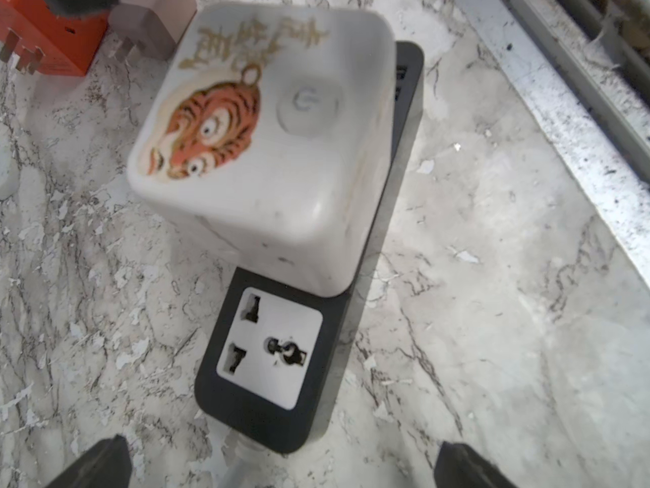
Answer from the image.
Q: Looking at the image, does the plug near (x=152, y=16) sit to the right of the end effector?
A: no
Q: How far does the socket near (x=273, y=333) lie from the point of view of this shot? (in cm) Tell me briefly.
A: Maybe 12.8 centimeters.
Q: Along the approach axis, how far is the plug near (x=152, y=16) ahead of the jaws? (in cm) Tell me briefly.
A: Close to 19.5 centimeters.
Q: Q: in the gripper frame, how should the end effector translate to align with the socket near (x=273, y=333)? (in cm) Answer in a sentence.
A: The move is 0.2 centimeters left and 0.8 centimeters up.
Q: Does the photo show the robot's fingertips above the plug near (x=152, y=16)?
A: No.
